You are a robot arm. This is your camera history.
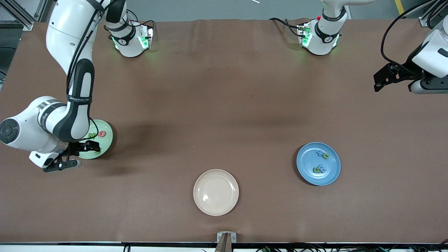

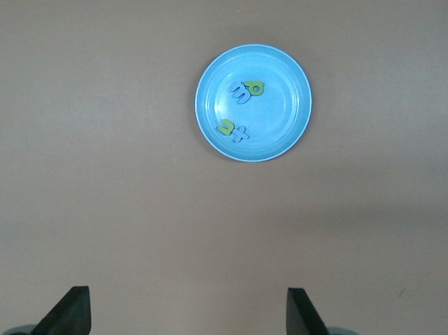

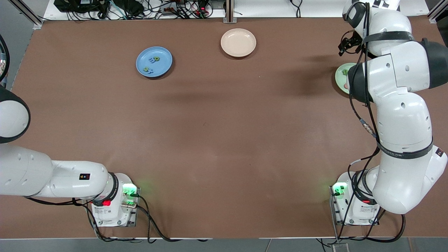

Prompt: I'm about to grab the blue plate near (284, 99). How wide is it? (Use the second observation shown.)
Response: 20.2 cm

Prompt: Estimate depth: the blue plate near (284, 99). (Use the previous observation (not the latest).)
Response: 58.2 cm

